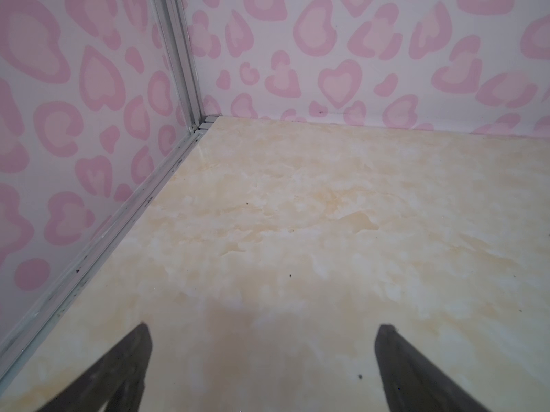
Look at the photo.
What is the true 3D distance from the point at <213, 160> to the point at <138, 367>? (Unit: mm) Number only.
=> 308
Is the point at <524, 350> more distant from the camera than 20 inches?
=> No
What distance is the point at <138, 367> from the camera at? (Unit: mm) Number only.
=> 83
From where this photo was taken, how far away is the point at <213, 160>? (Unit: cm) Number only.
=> 36.1
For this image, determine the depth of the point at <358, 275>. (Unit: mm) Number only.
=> 227
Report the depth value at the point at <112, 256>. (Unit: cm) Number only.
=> 24.2
